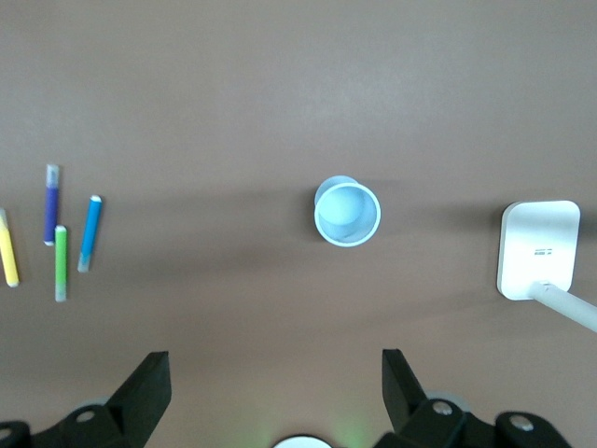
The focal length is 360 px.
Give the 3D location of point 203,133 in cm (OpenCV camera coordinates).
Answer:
(-15.0, -14.2, 55.9)

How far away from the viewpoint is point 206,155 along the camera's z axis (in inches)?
22.30

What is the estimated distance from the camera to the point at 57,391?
66.5 cm

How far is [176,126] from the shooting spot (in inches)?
21.91

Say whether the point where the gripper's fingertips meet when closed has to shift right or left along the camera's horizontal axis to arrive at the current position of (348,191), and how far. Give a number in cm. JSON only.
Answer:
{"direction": "right", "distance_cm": 8.6}

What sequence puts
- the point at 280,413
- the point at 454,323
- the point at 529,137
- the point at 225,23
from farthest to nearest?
the point at 280,413, the point at 454,323, the point at 529,137, the point at 225,23

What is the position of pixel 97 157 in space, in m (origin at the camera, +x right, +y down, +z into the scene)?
(-0.321, -0.108, 0.567)

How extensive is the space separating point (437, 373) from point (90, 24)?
0.80 meters

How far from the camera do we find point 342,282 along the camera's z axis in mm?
615

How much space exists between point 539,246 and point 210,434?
0.68 meters

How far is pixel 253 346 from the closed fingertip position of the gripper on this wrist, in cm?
50.9

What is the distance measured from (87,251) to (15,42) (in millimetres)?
326

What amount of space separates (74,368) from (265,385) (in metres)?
0.35

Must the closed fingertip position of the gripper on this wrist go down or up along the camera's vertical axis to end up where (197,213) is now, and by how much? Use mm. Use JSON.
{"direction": "up", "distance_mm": 80}

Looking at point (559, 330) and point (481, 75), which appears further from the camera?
point (559, 330)

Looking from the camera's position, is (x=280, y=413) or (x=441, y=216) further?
(x=280, y=413)

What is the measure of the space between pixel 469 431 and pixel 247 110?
0.53 meters

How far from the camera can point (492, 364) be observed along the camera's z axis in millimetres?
652

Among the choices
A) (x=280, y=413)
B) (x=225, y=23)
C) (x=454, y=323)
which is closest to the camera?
(x=225, y=23)

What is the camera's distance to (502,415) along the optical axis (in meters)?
0.10

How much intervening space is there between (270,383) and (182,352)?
168mm

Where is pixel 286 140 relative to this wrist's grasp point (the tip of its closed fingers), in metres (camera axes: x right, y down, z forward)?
(-0.011, -0.192, 0.398)

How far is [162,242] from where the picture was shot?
0.60 metres

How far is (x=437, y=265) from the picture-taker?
0.61 m

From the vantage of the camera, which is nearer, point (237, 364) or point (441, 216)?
point (441, 216)

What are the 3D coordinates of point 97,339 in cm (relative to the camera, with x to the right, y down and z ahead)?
(-36.3, 20.3, 64.0)

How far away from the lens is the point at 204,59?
21.04 inches
